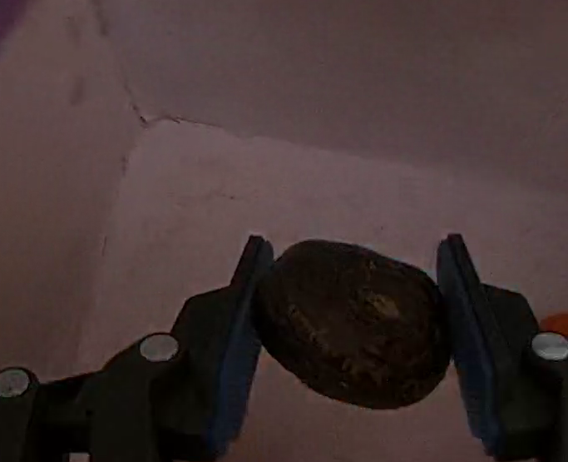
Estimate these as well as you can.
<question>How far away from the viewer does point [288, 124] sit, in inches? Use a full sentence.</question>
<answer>Point [288, 124] appears at a camera distance of 7.7 in.</answer>
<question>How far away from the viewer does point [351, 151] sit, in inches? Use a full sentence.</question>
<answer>Point [351, 151] appears at a camera distance of 8.1 in.</answer>
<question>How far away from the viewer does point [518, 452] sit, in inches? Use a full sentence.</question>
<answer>Point [518, 452] appears at a camera distance of 2.6 in.</answer>
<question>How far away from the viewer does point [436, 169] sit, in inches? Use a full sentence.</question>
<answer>Point [436, 169] appears at a camera distance of 8.1 in.</answer>
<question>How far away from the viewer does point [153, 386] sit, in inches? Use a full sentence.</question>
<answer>Point [153, 386] appears at a camera distance of 3.0 in.</answer>
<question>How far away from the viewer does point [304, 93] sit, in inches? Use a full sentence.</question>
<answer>Point [304, 93] appears at a camera distance of 6.9 in.</answer>
